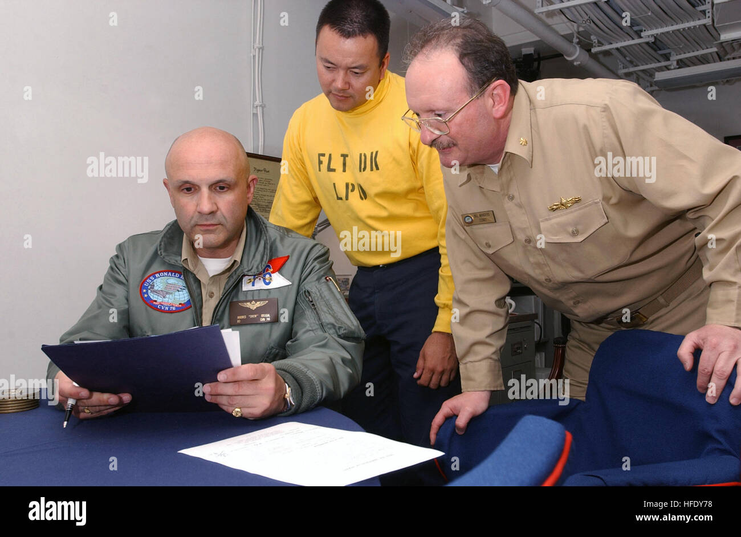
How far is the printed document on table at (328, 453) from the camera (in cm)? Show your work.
Opposite edges: (180, 451), (442, 455)
Actual span: about 38.8 cm
Span in the image = sqrt((442 - 180)^2 + (455 - 451)^2) = 262 px
Focal length: about 620 px
Distance = focal length * actual span / span in the image = 620 * 38.8 / 262 = 91.8 cm
